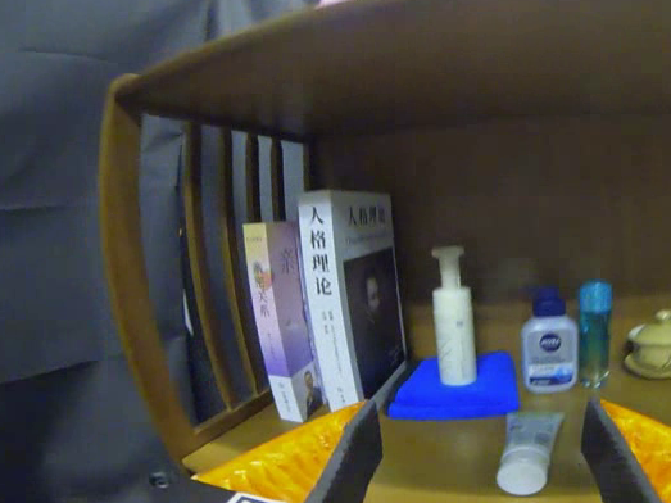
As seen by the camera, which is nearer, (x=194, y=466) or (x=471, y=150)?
(x=194, y=466)

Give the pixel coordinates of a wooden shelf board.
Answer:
(490, 40)

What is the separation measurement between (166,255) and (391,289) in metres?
0.601

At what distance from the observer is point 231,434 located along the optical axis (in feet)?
1.324

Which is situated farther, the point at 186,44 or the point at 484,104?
the point at 186,44

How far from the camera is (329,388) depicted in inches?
15.72

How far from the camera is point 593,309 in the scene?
36.9 cm

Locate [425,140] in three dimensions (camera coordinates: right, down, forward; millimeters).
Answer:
(113, -170, 534)

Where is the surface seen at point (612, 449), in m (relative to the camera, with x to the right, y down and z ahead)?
(0.071, 0.067, 0.087)

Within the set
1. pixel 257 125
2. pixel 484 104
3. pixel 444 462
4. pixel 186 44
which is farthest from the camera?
pixel 186 44

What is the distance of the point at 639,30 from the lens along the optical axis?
186mm

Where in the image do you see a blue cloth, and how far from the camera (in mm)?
(453, 399), 394 mm

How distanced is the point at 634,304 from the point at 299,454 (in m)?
0.499

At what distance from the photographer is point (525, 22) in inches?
8.22

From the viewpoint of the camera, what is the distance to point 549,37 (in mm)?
227

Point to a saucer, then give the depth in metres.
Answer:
(665, 341), 0.334 metres

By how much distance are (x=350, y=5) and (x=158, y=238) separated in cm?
80.0

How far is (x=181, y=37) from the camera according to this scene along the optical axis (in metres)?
0.992

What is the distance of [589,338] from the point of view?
37.8 centimetres

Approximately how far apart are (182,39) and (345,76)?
3.164ft

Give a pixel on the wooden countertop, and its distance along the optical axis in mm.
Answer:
[439,497], 267 mm

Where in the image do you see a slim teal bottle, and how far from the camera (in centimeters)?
[595,330], 37.2 centimeters

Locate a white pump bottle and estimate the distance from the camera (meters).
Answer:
[453,320], 0.436 meters
